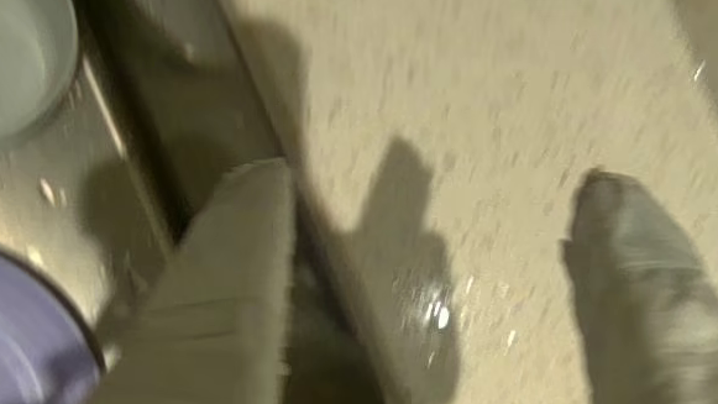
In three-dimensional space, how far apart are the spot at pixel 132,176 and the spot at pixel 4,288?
approximately 9.8cm
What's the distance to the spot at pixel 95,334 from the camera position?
approximately 43.3cm
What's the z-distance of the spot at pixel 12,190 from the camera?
approximately 44.3cm
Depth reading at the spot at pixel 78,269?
approximately 44.4cm
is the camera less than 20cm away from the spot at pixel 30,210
no
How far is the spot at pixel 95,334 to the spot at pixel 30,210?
approximately 7.9cm
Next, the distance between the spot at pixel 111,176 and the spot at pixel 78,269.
approximately 5.9cm
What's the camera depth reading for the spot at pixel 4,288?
approximately 41.4cm
